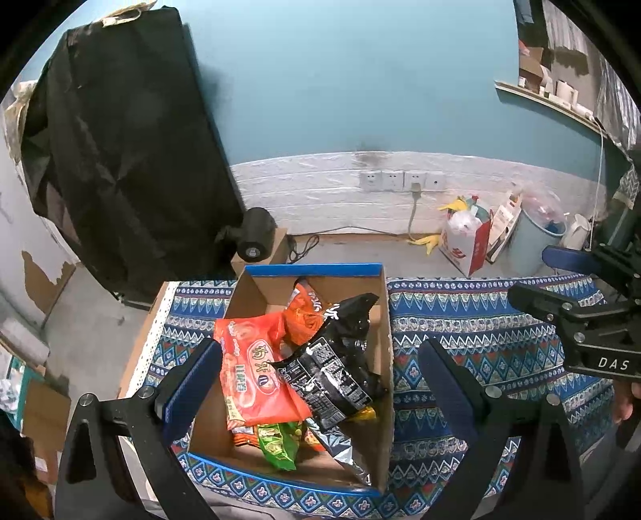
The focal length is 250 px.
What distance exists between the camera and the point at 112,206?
431 millimetres

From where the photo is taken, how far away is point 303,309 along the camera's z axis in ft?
1.033

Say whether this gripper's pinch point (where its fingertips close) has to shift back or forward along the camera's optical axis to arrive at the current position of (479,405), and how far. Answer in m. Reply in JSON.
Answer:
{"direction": "back", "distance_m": 0.072}

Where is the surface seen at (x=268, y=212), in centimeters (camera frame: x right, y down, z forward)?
(-21.8, -24.8, 103.3)

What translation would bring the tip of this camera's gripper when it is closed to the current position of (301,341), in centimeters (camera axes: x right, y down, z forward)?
(-2.2, 5.6, 17.1)

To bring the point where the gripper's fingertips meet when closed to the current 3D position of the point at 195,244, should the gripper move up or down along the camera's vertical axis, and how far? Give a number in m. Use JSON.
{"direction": "up", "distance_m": 0.115}

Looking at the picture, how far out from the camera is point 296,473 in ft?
0.830

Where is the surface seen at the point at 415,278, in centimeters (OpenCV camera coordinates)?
(17.9, 1.7, 43.4)

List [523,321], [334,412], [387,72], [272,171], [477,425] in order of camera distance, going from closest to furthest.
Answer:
[477,425]
[334,412]
[523,321]
[387,72]
[272,171]

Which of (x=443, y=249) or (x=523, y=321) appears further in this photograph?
(x=443, y=249)

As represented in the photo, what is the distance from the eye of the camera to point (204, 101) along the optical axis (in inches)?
26.33

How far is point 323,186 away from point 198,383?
91.4cm

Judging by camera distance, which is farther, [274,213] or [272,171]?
[274,213]

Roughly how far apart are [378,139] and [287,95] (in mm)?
346

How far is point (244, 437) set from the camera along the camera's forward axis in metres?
0.285

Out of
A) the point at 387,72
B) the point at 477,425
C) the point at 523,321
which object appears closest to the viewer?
the point at 477,425

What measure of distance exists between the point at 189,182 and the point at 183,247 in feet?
0.663

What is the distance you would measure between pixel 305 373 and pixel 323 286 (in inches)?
7.15

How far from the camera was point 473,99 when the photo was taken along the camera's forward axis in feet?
1.805

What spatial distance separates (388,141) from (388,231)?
1.341 ft

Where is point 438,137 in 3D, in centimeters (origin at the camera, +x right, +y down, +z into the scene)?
(41.5, -46.1, 69.5)

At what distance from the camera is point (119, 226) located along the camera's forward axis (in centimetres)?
47.9

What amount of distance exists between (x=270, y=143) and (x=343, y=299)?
0.671m

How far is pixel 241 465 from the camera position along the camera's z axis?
0.224m

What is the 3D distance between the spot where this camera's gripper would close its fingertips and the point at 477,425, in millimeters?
93

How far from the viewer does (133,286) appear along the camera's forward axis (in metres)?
0.673

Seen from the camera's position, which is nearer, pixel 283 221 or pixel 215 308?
pixel 215 308
